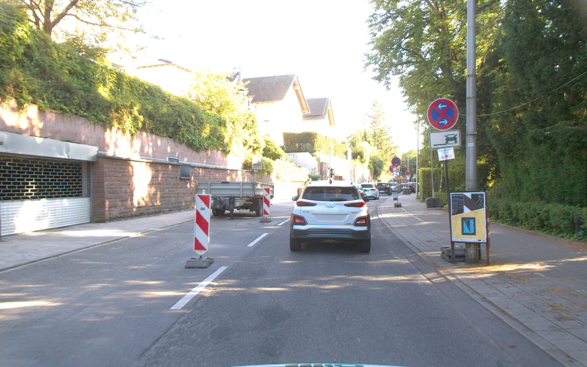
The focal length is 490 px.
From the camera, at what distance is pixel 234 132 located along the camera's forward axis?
3749 centimetres

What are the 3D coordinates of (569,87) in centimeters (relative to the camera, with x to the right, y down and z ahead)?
(611, -201, 1115)

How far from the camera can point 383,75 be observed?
91.9 feet

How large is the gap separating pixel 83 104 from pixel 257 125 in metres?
36.2

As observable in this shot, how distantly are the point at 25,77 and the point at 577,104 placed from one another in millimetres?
14742

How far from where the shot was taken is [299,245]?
1070cm

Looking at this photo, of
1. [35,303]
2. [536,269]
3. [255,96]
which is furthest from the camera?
[255,96]

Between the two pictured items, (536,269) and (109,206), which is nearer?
(536,269)

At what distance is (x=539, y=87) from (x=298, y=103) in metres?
61.2

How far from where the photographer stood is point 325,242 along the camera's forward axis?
438 inches

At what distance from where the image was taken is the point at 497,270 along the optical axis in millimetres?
8065

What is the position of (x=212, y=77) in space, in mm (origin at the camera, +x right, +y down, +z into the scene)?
(-6281, -7141, 35888)

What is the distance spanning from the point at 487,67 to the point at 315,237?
12.0 meters

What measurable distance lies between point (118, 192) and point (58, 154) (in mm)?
3729

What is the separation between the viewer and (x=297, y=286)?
7344mm

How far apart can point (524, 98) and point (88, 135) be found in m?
14.7

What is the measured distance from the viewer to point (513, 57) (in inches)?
478

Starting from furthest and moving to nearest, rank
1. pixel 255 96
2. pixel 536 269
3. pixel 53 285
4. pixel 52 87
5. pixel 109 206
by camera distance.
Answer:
pixel 255 96 → pixel 109 206 → pixel 52 87 → pixel 536 269 → pixel 53 285

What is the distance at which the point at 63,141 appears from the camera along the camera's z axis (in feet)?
50.6

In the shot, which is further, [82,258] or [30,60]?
[30,60]

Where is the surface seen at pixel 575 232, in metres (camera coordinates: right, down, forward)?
(6.38, 1.14, 11.37)

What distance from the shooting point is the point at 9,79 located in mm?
13394

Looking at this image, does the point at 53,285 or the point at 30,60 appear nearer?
the point at 53,285
